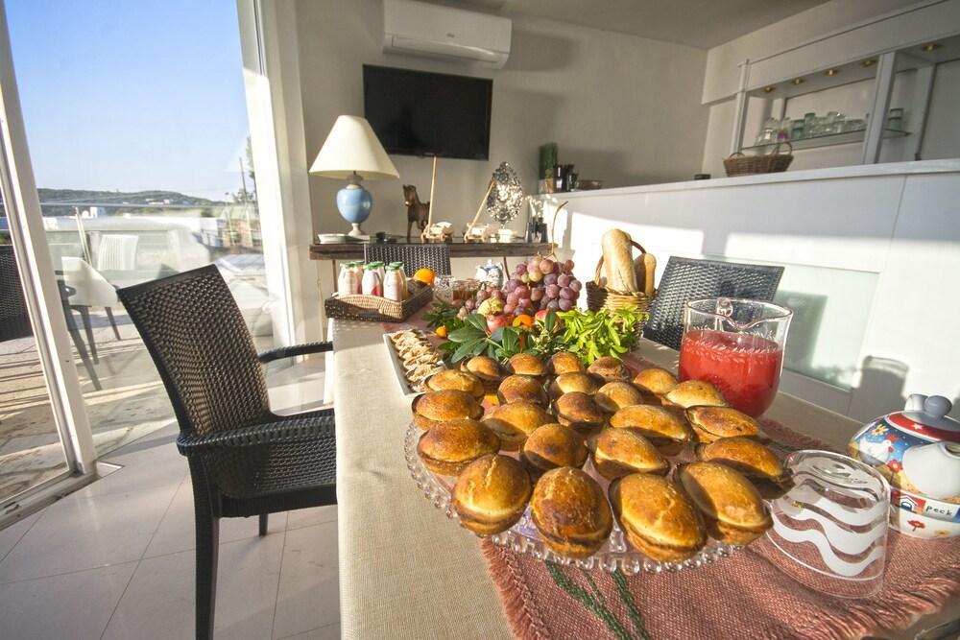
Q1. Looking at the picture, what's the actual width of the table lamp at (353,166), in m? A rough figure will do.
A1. 0.38

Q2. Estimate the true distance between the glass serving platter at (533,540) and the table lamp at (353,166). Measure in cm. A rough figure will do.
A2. 213

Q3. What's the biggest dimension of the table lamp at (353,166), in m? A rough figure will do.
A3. 0.56

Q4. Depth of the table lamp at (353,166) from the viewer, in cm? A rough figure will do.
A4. 224

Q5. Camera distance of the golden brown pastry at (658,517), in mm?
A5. 366

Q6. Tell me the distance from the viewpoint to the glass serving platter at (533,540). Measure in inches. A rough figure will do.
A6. 16

